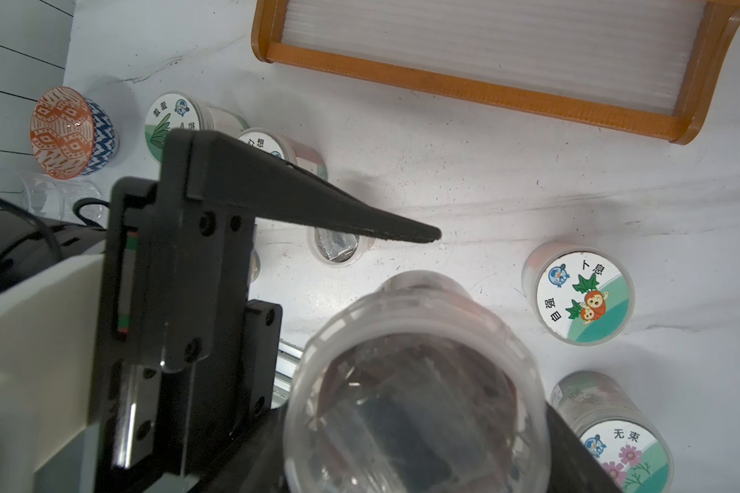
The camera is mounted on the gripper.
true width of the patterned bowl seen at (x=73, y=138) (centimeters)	12.6
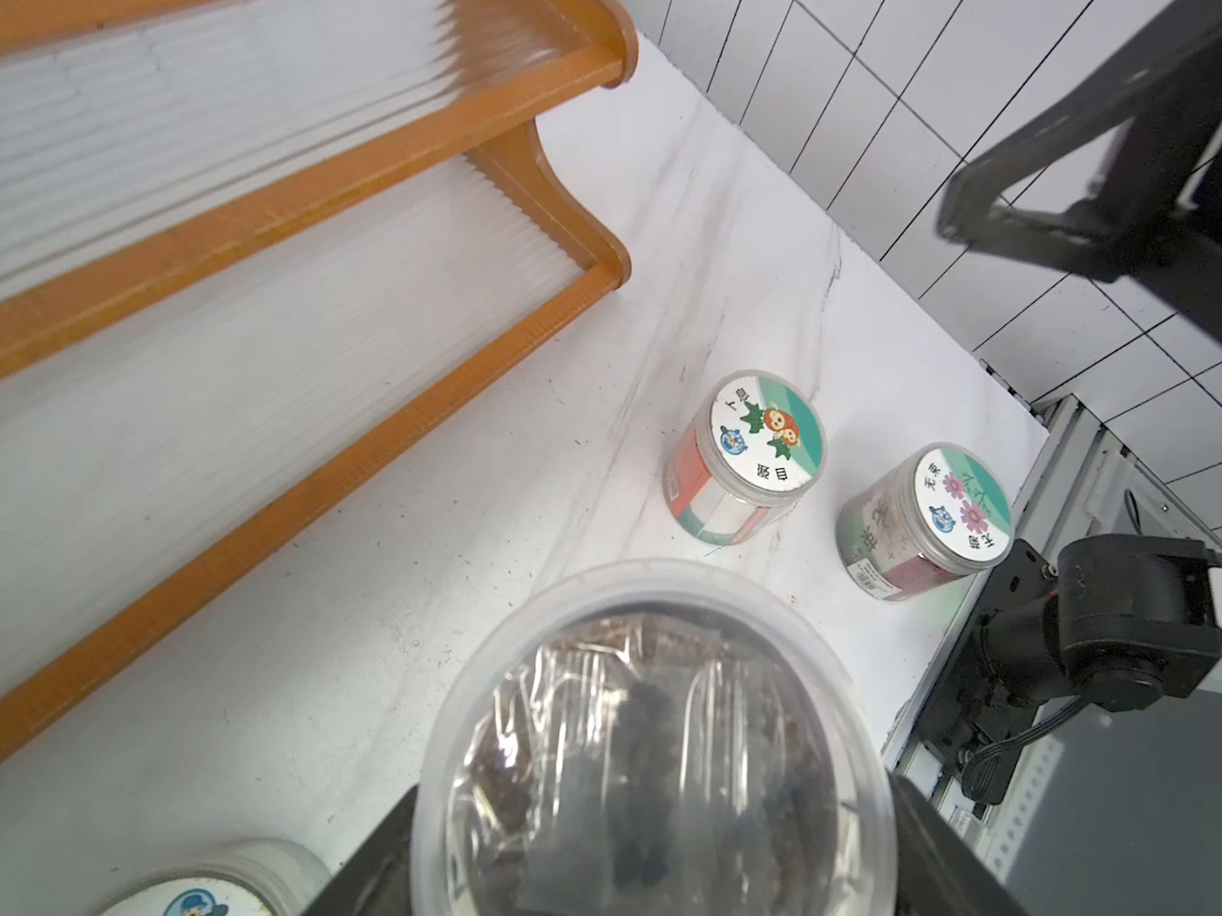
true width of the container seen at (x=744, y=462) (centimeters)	7.5
